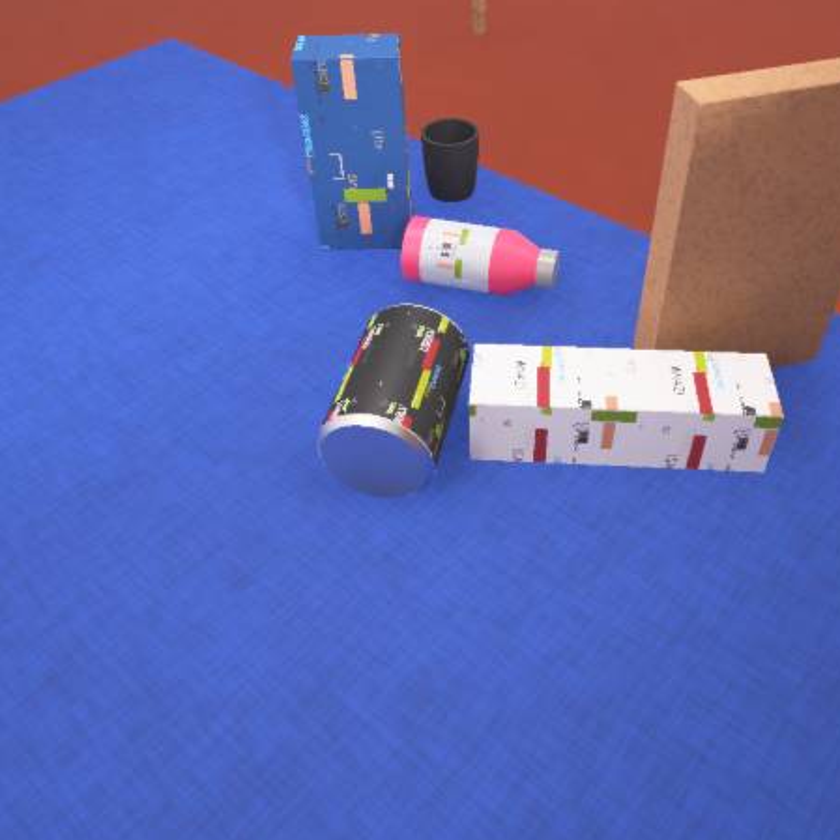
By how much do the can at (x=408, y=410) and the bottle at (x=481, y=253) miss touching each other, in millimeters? 92
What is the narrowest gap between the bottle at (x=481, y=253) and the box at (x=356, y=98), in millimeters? 15
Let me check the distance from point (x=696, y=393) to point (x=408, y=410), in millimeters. 177
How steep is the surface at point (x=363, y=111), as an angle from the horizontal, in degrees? 90
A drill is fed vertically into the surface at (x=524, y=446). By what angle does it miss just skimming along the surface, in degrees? 0
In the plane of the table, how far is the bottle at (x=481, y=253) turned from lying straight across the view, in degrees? 18
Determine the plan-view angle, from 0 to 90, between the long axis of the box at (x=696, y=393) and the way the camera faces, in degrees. 80
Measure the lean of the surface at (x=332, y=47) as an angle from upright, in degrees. 90
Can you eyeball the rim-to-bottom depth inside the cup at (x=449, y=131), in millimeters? 58
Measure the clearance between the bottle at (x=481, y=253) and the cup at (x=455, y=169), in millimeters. 82
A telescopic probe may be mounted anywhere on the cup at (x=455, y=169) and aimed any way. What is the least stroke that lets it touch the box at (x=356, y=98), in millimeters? 36
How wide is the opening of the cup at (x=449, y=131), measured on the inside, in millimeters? 45
